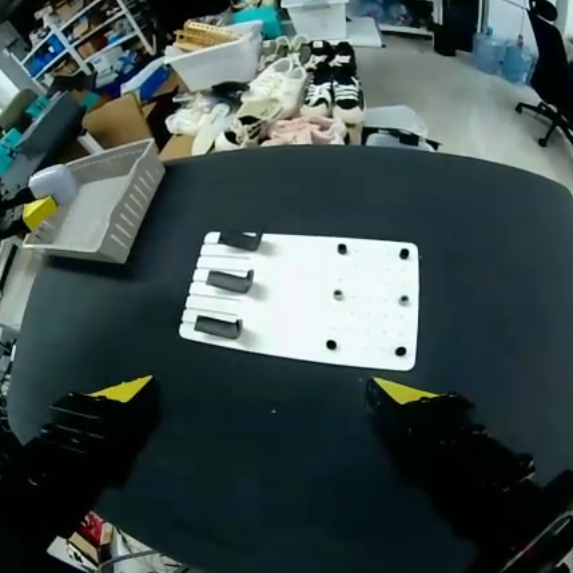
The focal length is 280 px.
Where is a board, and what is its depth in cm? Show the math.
Position in the image: (298, 295)
Edges: (296, 358), (306, 235)
Apparent size = √((306 − 296)² + (358 − 235)²) = 123 px
Actual size ≈ 15.9 cm
Depth = focal length × actual size ÷ apparent size = 280 × 15.9 ÷ 123 = 36.2 cm
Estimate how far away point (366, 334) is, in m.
0.30
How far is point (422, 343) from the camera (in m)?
0.29
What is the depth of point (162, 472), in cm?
30.4
